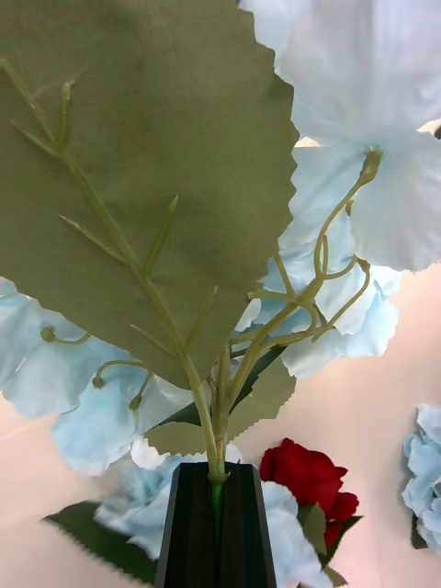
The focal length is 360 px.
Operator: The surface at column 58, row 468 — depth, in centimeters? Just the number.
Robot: 27.7
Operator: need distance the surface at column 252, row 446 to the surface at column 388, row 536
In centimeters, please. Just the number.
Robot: 22.2
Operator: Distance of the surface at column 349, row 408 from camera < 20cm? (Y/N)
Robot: N
